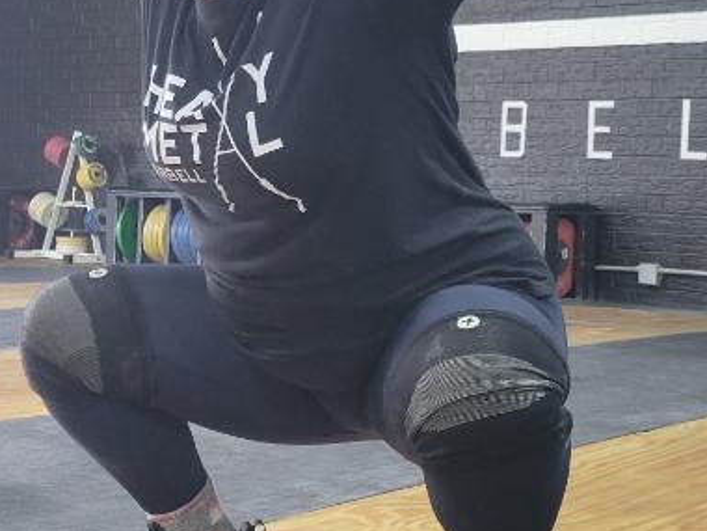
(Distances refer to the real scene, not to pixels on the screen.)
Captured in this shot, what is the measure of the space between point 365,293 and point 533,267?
0.19 meters

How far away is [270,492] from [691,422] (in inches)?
44.5

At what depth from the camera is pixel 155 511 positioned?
1.68 m

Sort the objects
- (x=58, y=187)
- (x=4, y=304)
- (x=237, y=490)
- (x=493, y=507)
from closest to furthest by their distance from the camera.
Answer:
(x=493, y=507) < (x=237, y=490) < (x=4, y=304) < (x=58, y=187)

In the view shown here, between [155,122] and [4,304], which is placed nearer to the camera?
[155,122]

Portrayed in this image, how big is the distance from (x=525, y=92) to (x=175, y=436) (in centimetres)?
486

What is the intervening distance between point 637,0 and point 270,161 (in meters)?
4.73

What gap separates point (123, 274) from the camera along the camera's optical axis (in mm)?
1656

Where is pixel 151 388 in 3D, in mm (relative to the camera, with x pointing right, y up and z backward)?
(-222, -135, -1592)

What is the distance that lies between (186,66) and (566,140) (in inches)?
187

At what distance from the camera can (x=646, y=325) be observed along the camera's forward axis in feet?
17.0

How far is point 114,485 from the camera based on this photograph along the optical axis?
7.94 feet

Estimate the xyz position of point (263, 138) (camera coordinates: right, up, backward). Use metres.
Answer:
(-0.09, 0.13, -1.41)

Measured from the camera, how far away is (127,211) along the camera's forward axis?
746 cm

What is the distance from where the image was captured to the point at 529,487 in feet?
4.38

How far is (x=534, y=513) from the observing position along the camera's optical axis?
53.2 inches

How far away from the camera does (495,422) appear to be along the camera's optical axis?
4.20 feet

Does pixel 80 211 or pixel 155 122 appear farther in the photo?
pixel 80 211

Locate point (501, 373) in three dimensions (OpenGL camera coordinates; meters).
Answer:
(0.14, -0.10, -1.29)

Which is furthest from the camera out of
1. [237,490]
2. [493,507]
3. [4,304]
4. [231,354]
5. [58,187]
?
[58,187]

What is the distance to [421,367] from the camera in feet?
4.38

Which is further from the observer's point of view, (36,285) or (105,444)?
(36,285)

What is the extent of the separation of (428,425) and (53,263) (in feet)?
22.2
